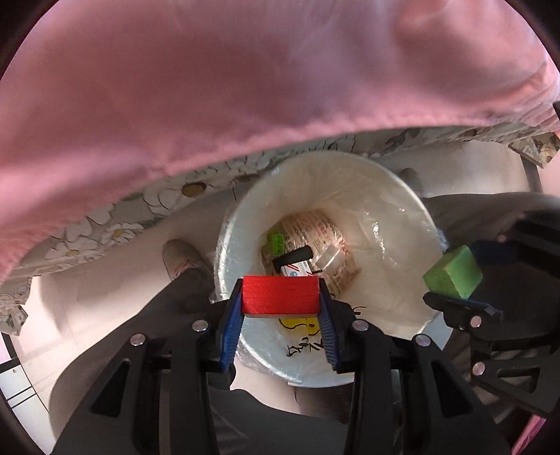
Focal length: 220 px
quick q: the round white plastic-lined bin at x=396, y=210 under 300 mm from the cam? Yes
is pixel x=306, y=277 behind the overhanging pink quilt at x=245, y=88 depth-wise Yes
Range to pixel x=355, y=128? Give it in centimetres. It's about 9.5 cm away.
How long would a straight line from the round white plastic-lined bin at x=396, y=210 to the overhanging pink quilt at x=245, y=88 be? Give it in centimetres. About 23.3 cm apart.
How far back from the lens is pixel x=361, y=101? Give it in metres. Around 0.080 m.
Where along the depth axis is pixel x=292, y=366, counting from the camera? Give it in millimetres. 209 mm or so.
